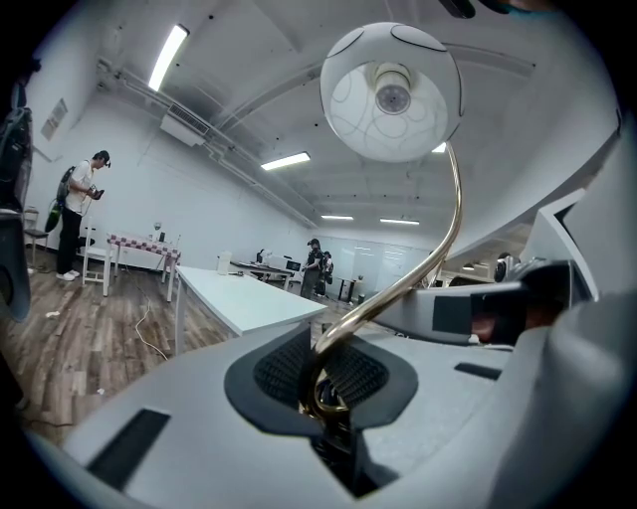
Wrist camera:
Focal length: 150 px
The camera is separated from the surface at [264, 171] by 378.7 cm.
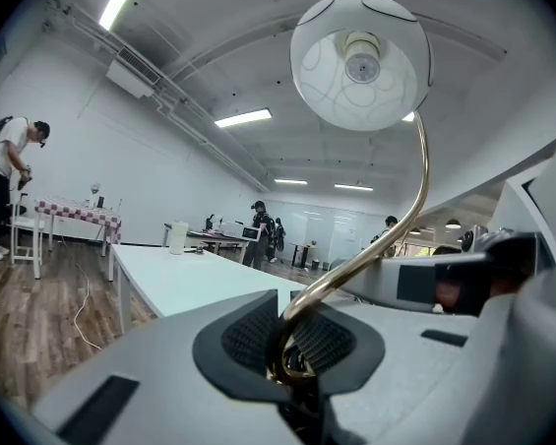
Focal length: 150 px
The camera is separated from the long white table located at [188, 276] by 51.4 cm.
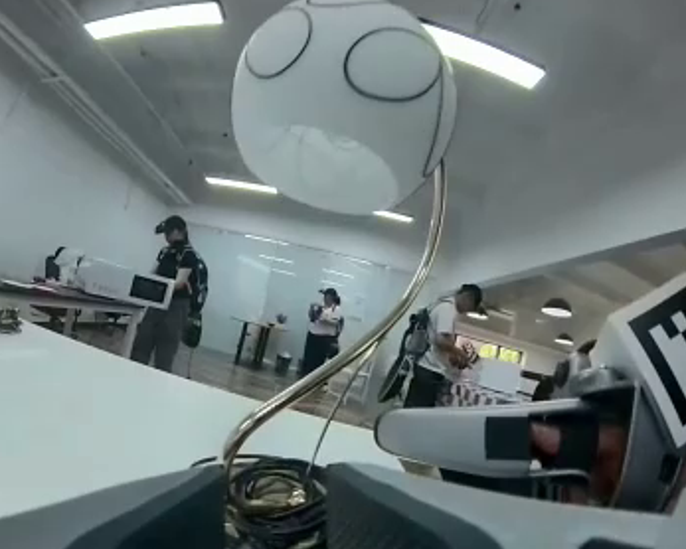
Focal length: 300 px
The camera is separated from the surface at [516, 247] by 375.6 cm.
